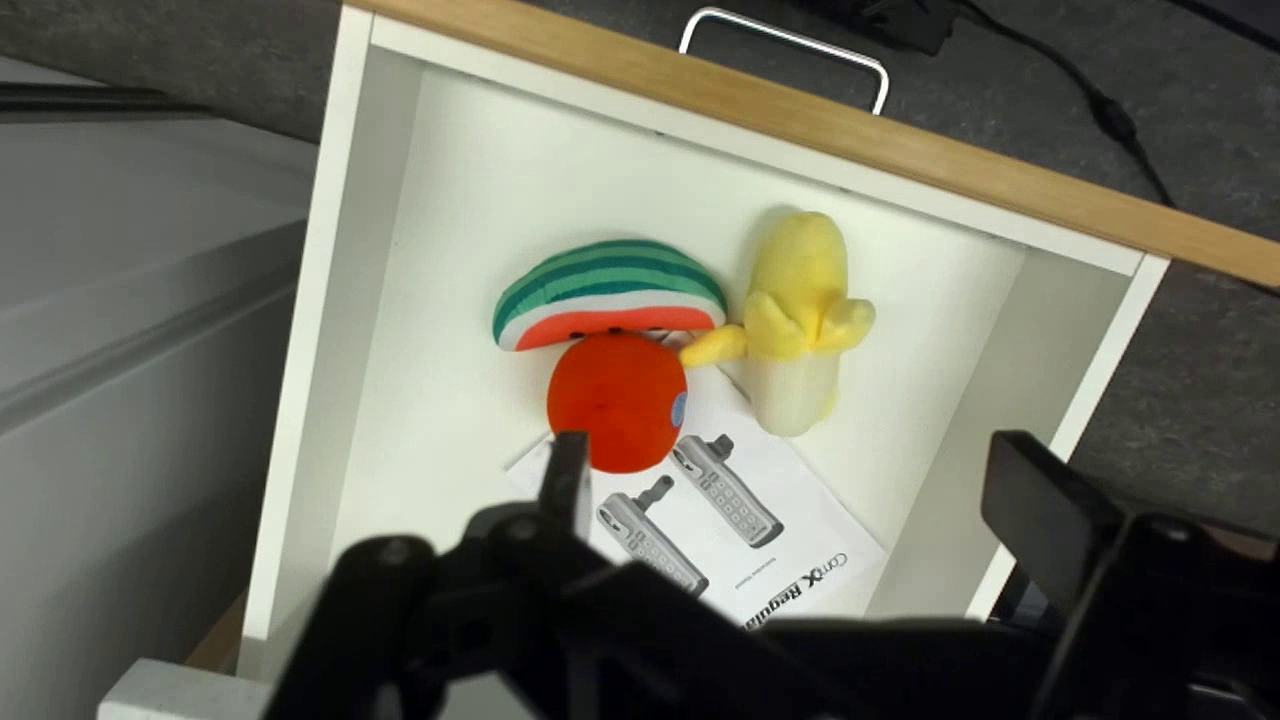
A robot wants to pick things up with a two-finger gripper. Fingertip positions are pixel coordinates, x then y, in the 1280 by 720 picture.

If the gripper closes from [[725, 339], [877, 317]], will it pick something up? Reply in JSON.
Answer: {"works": true}

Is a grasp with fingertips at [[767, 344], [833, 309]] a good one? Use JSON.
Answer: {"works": false, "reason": "too_narrow"}

